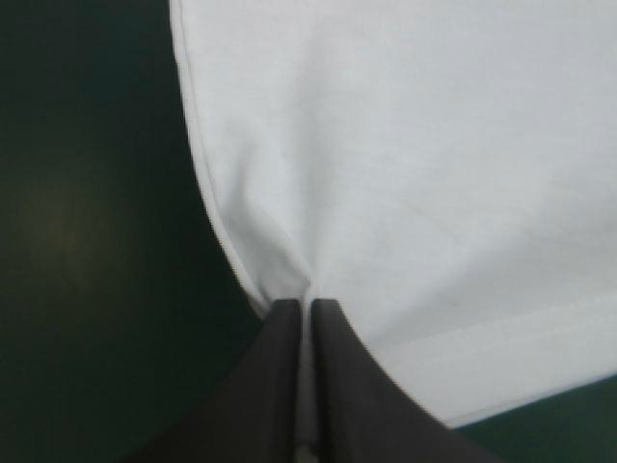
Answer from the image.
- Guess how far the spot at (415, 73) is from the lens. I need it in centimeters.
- 20.4 cm from the camera.
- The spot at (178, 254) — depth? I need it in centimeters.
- It's roughly 20.8 cm from the lens.
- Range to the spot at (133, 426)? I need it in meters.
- Estimated at 0.220 m.
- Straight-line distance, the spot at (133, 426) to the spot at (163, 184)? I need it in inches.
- ~4.4 in
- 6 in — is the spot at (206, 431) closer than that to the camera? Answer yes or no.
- yes
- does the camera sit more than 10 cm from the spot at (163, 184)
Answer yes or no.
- yes
